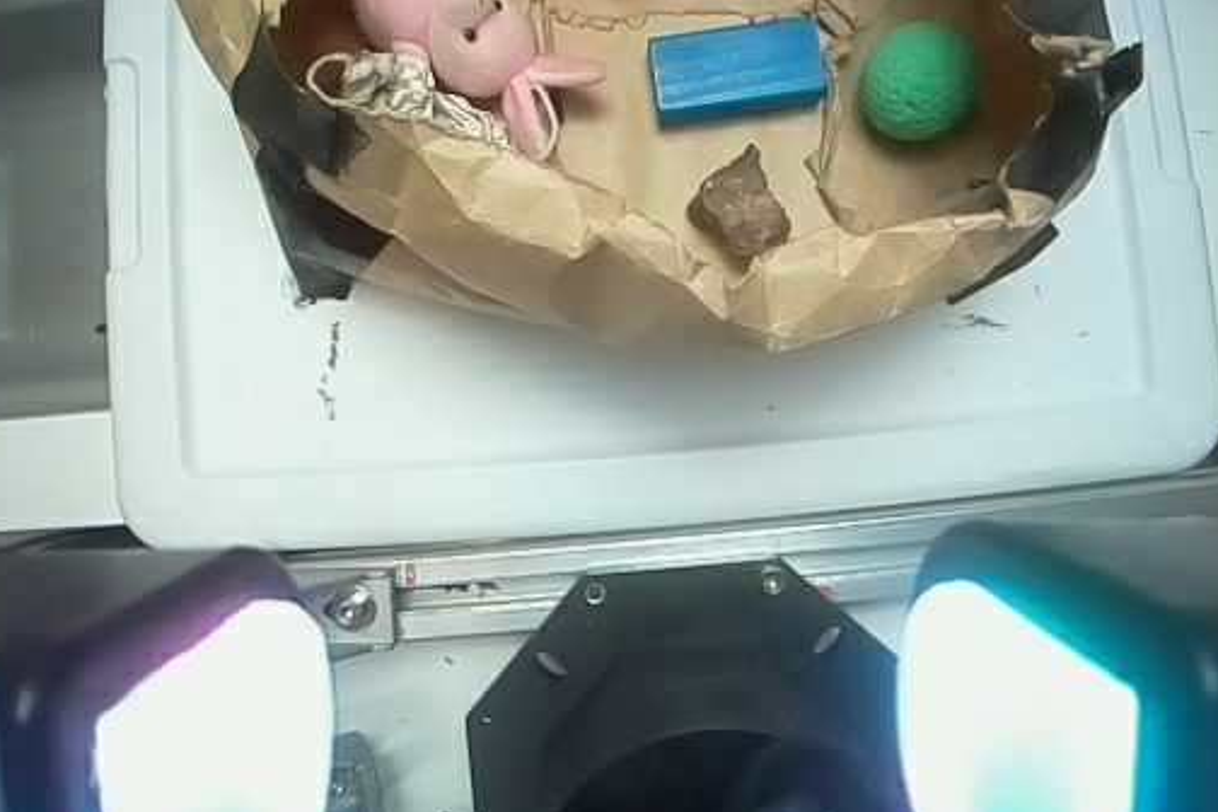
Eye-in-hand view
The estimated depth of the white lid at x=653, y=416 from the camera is 28.9 cm.
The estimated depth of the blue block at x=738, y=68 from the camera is 28.5 cm.
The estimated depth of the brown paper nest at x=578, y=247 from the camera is 18.9 cm.
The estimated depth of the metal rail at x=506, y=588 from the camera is 28.5 cm.
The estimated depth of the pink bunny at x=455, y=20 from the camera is 26.1 cm.
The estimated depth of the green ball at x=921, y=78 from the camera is 26.3 cm.
